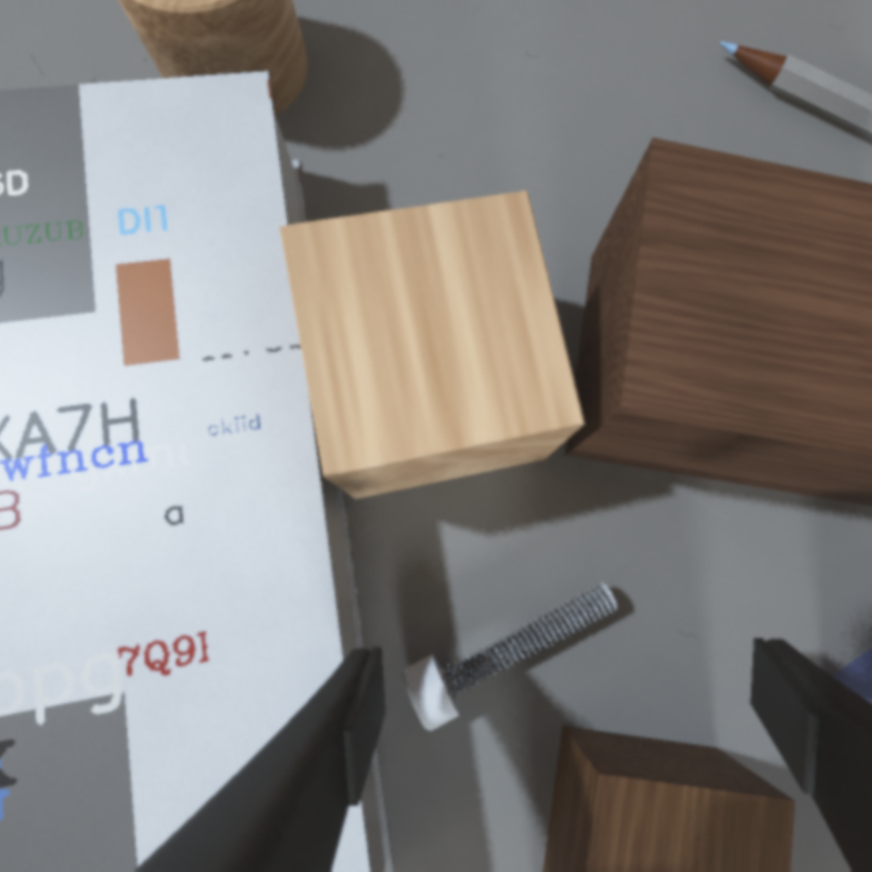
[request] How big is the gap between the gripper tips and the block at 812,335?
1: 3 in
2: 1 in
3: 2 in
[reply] 1
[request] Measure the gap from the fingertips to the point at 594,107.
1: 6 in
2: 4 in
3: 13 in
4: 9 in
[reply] 1
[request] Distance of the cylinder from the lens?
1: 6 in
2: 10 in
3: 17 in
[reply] 1
